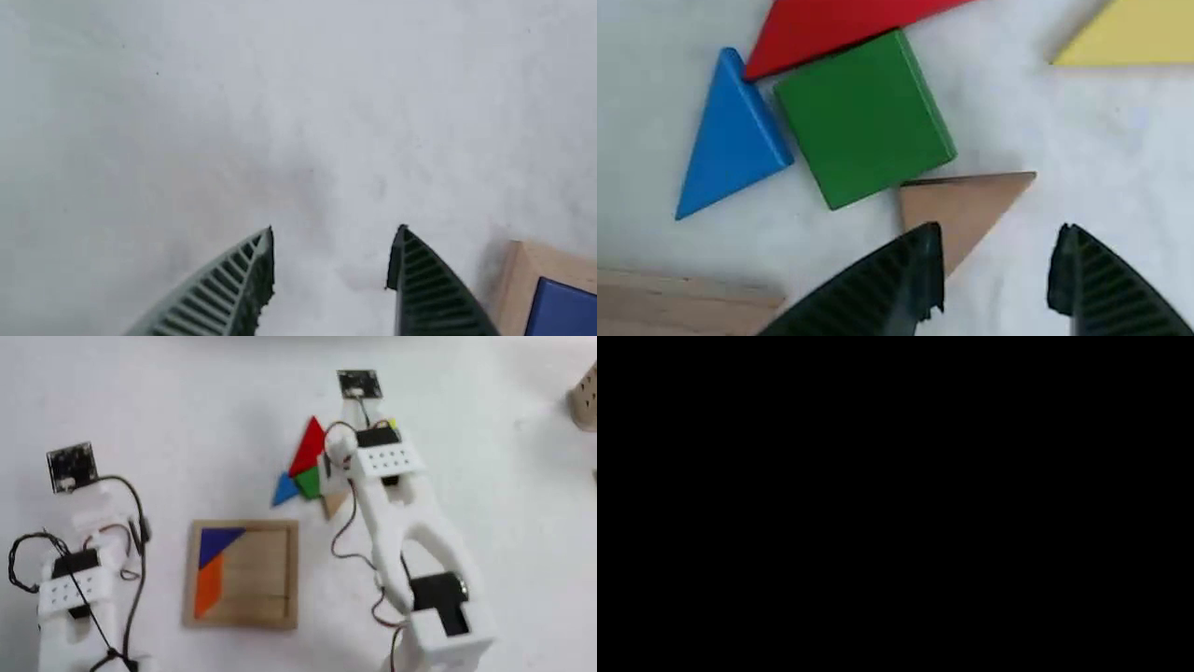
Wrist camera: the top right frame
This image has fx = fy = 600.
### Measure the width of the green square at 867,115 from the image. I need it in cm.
About 3.7 cm, judging by the image.

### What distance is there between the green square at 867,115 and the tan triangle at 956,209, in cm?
Best guess: 3.3 cm.

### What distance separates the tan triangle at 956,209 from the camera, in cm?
Estimated at 15.6 cm.

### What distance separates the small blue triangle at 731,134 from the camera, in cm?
Approximately 15.5 cm.

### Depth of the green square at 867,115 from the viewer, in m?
Maybe 0.153 m.

